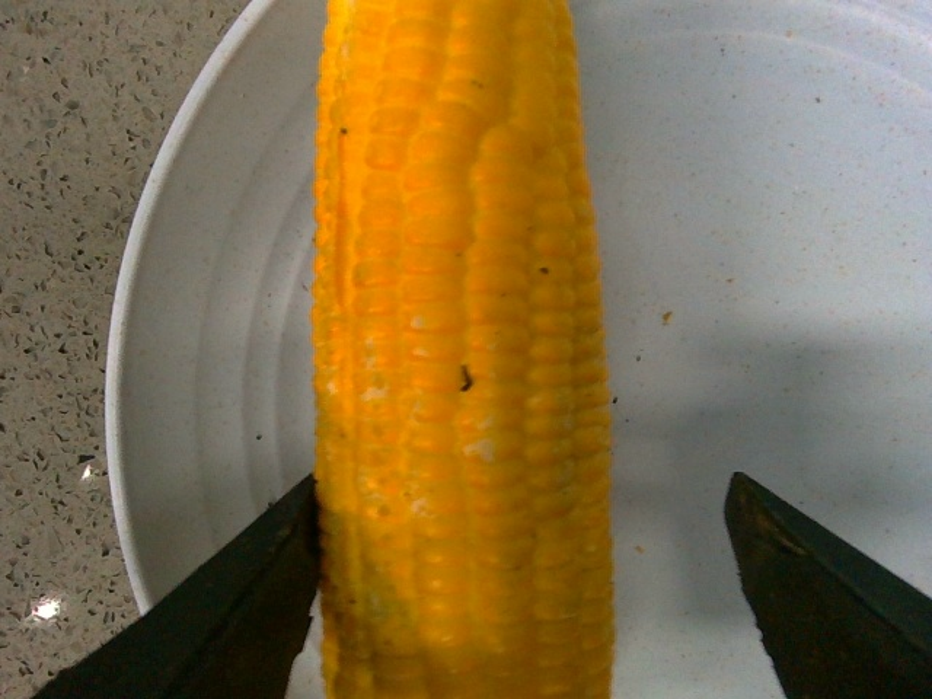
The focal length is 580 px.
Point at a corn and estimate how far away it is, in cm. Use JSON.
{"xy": [459, 364], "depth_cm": 7.5}
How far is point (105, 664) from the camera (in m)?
0.060
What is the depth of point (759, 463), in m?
0.123
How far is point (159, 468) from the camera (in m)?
0.106
